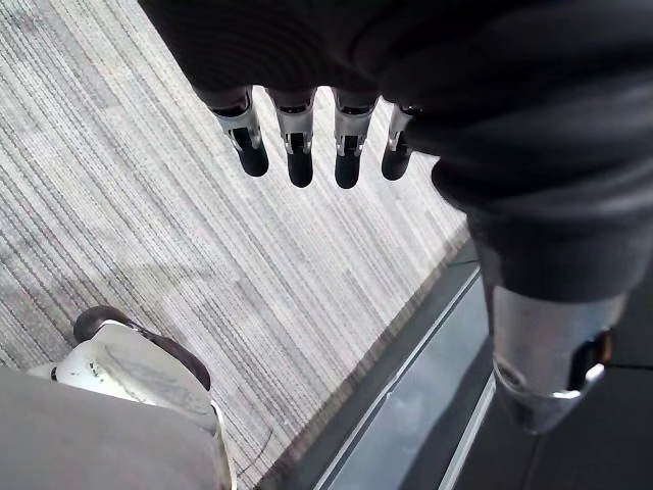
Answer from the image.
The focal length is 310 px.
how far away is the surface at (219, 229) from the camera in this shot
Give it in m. About 0.508 m.
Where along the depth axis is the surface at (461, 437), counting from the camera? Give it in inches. About 19.6 in.
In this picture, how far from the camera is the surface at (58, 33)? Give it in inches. About 17.5 in.
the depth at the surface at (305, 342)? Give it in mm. About 548 mm.
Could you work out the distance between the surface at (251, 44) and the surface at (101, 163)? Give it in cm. About 48.7 cm.
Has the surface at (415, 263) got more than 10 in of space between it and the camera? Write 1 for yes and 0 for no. 1
